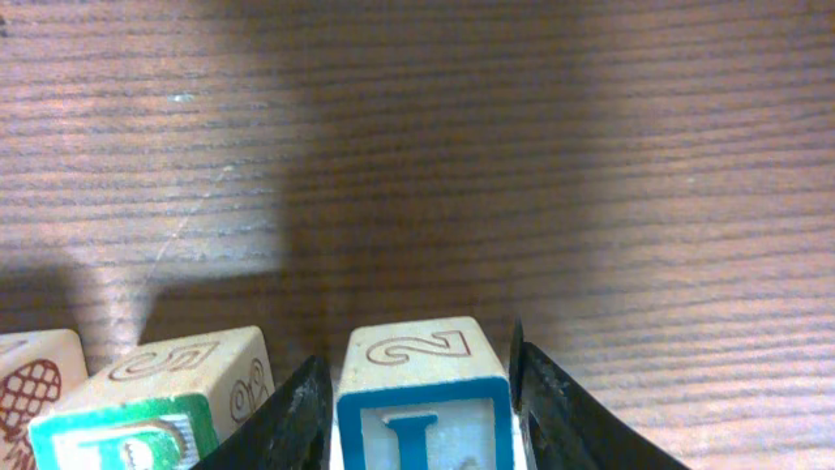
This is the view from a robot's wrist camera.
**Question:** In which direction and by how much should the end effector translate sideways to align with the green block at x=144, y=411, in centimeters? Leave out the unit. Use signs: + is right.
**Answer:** -4.4

